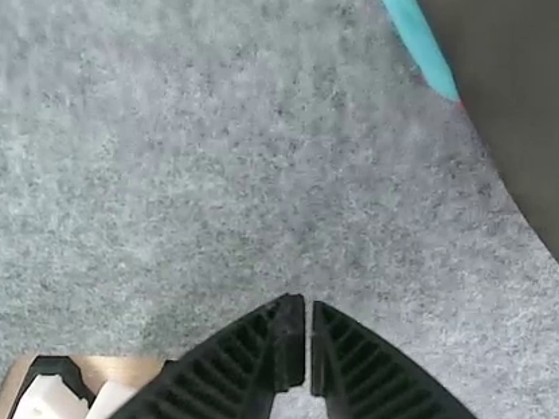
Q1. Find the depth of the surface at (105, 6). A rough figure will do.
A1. approximately 200 mm

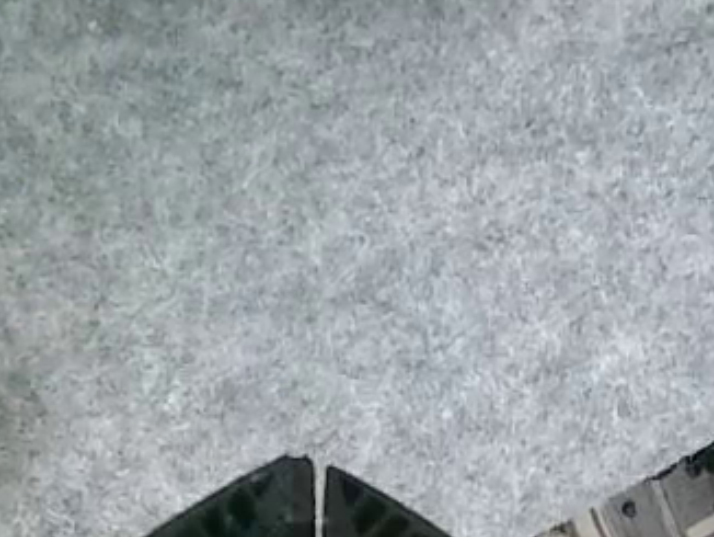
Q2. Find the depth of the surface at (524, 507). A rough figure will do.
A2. approximately 251 mm

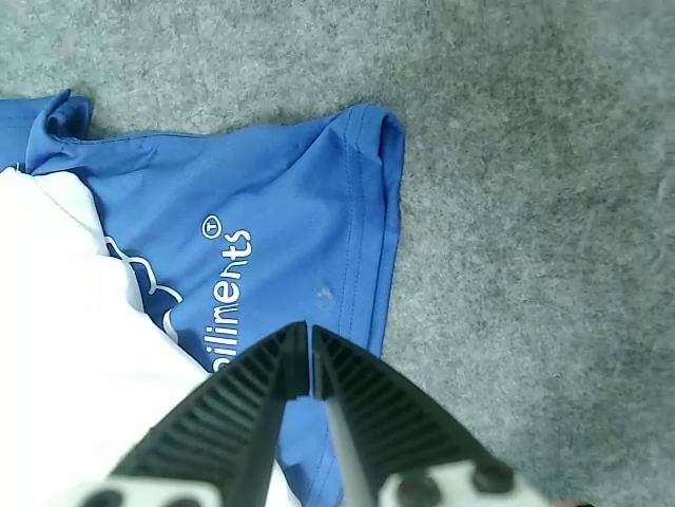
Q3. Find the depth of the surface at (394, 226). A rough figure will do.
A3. approximately 243 mm

